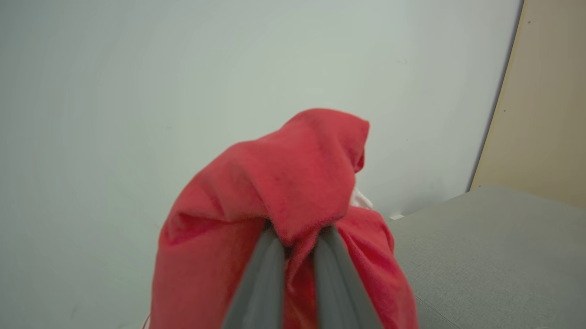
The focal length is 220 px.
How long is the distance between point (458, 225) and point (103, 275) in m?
0.957

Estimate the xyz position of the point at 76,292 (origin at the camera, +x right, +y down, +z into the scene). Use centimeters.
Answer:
(-50.0, 27.4, 48.3)

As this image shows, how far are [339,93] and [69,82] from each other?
0.657m

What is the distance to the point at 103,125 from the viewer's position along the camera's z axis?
433 mm

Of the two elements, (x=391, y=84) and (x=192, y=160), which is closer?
(x=192, y=160)

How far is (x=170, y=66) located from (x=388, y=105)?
29.24 inches

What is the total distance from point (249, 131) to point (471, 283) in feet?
2.023

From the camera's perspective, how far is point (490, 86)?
1283 mm

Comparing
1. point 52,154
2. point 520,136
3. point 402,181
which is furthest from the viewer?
point 520,136

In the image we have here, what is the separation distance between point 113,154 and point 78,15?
0.257m

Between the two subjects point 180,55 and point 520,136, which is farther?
point 520,136

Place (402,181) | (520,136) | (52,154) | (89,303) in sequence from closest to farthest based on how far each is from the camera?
(52,154) < (89,303) < (402,181) < (520,136)

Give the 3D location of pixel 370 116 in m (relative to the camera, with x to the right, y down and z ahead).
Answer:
(0.285, -0.215, 0.818)

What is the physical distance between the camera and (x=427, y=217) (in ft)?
2.269

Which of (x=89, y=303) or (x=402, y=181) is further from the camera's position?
(x=402, y=181)

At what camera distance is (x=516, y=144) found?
4.153 ft

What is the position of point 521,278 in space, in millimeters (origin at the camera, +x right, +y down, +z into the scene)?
(486, 224, 445)

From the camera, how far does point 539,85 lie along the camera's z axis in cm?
112.6

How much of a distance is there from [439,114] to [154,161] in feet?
3.946

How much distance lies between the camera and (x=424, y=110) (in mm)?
989

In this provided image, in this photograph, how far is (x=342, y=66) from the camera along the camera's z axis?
2.271ft

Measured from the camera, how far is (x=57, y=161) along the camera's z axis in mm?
408

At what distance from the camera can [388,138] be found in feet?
2.983
